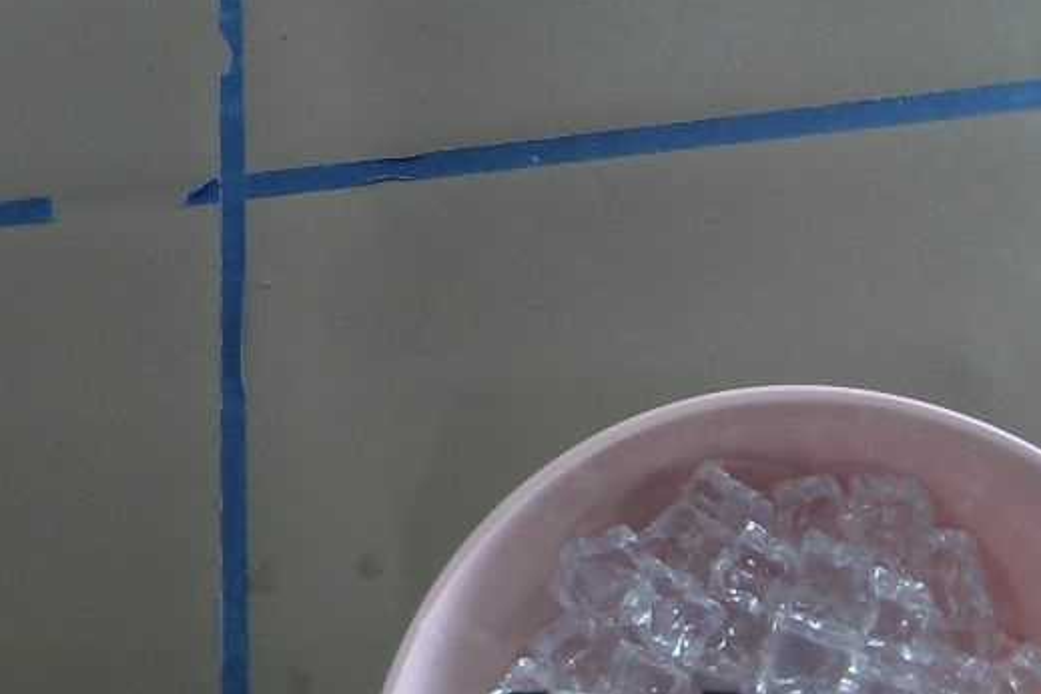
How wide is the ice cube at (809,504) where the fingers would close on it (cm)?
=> 1.9 cm
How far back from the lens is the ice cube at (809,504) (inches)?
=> 10.4 in
